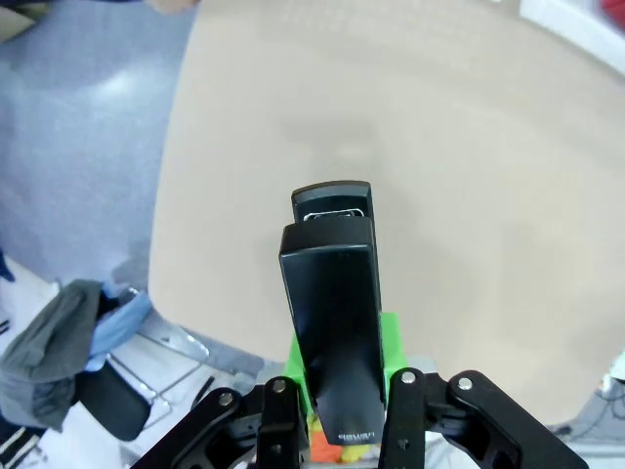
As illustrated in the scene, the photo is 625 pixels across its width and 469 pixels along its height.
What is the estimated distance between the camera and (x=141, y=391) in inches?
67.24

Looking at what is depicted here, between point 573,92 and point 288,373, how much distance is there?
1.149ft

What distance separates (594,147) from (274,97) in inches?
12.64

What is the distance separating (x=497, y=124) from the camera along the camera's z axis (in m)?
0.282

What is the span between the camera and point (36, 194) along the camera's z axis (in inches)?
59.37

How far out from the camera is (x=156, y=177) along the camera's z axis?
1.342 metres

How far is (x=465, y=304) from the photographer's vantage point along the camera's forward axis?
1.103ft

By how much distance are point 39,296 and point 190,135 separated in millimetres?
2156

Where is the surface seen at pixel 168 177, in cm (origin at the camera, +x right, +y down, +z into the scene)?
(-15.5, -6.6, 35.1)

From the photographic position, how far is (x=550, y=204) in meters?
0.292

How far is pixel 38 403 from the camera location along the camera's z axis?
109.0 cm

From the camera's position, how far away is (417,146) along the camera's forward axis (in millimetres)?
301

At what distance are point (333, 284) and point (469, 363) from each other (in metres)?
0.329

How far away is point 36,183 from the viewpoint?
148.8 centimetres

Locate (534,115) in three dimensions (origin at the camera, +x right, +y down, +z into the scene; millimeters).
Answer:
(205, -115, 272)

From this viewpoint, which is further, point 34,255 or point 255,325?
point 34,255

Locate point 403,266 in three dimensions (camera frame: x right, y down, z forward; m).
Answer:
(0.086, 0.026, 0.336)

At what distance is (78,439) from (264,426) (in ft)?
10.955

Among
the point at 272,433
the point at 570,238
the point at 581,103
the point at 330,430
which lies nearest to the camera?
the point at 272,433

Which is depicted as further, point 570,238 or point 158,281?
point 158,281

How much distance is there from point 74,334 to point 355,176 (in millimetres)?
1369

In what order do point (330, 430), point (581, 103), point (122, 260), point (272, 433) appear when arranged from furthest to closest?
1. point (122, 260)
2. point (581, 103)
3. point (330, 430)
4. point (272, 433)
